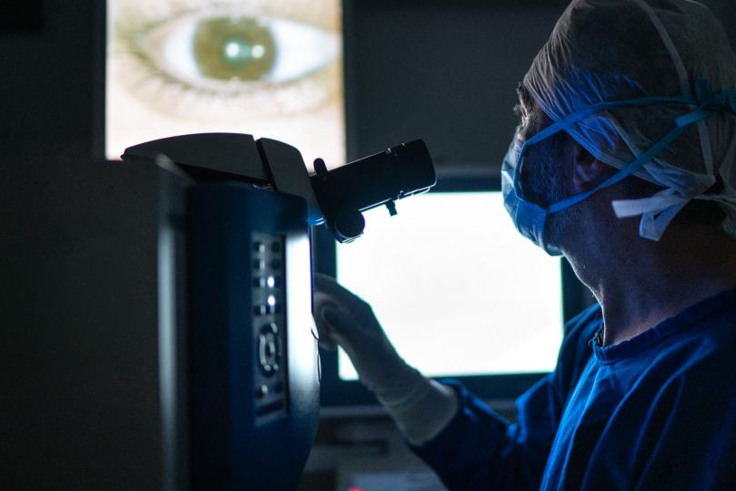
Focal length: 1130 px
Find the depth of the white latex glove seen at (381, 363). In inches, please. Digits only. 50.2
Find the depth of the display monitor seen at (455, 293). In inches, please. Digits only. 61.5
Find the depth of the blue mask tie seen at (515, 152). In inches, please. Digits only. 46.7
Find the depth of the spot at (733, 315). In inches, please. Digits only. 40.7
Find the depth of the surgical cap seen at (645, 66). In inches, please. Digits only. 42.5
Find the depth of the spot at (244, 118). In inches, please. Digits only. 65.4
